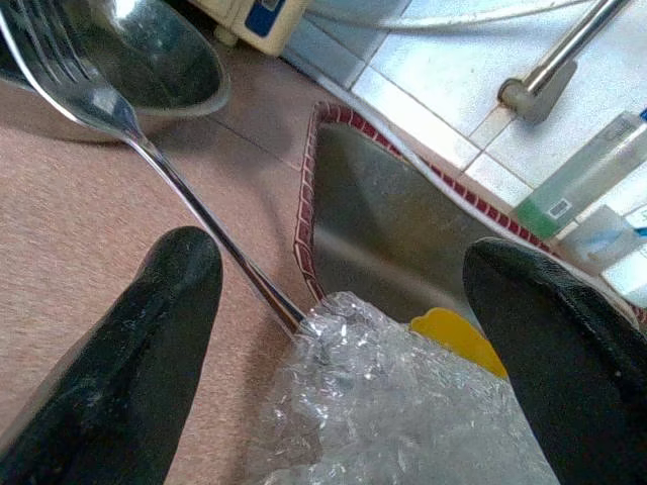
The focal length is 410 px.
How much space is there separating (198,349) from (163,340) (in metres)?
0.019

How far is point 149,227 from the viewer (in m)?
0.151

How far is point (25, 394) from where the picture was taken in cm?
9.5

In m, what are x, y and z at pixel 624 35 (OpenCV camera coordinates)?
(0.334, -0.233, 0.448)

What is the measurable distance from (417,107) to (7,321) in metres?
0.471

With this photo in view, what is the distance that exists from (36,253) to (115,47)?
14.2 centimetres

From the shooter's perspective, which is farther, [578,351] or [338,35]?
[338,35]

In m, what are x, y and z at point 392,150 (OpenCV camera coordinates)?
(0.072, -0.100, 0.434)

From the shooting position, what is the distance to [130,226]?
0.480 feet

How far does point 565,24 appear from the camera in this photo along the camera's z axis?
435 mm

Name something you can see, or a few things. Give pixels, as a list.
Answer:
- fork (172, 182)

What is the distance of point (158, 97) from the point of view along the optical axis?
206 mm

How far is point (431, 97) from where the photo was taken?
48.3 cm

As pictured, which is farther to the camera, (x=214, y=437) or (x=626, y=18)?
(x=626, y=18)

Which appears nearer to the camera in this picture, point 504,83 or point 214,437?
point 214,437

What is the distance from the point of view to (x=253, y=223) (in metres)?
0.193

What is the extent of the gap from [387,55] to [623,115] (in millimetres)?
286

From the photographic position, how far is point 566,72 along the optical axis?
0.415 meters
